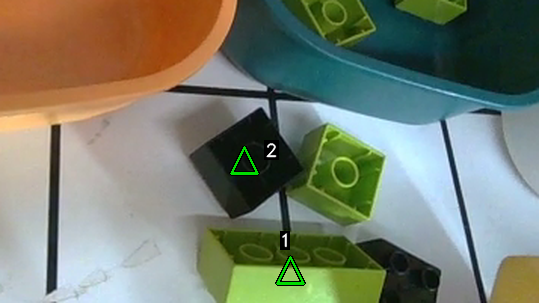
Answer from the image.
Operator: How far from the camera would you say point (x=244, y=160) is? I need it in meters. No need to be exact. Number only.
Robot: 0.24
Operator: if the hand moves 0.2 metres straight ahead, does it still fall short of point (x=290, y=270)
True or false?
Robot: False.
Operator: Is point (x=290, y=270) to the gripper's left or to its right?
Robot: right
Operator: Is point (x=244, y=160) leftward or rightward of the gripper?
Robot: right
